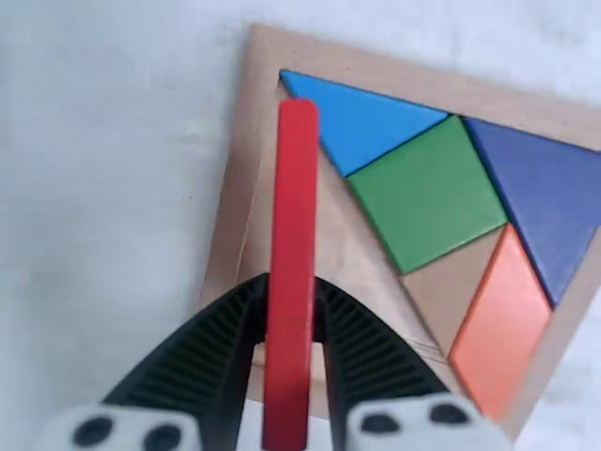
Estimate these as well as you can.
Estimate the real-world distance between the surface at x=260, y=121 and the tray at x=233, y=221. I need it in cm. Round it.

about 3 centimeters

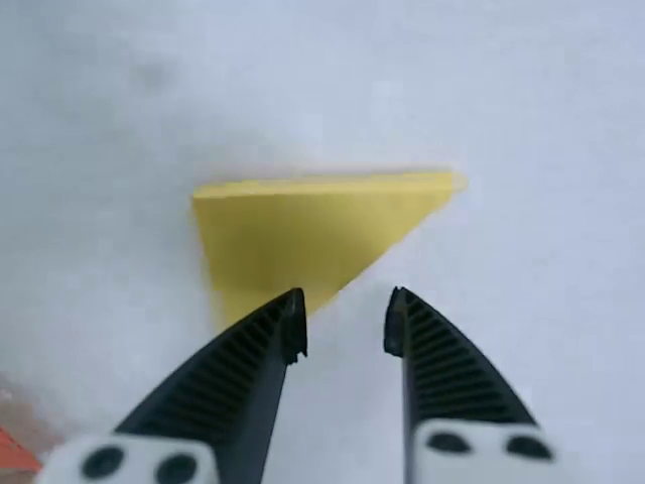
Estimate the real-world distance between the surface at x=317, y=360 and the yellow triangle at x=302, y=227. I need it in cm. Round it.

about 5 centimeters

